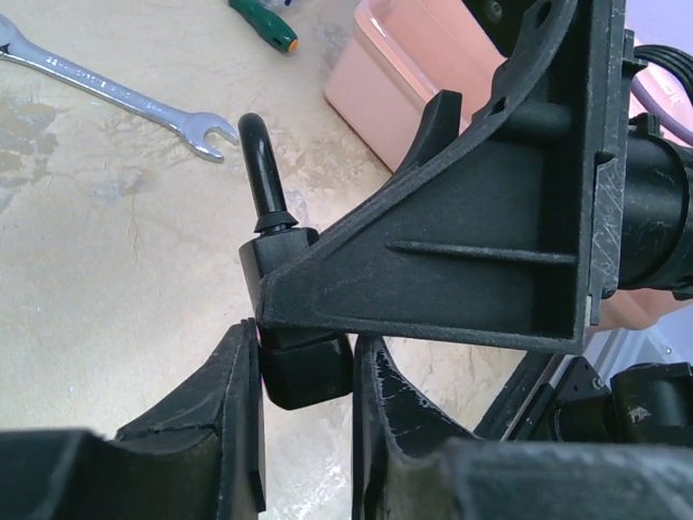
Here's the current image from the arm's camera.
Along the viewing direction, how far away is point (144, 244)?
I'd estimate 357 mm.
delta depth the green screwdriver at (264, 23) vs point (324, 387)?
About 408 mm.
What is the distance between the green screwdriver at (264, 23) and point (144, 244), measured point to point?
About 291 mm, straight-line.
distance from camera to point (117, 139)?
Roughly 380 mm from the viewpoint.
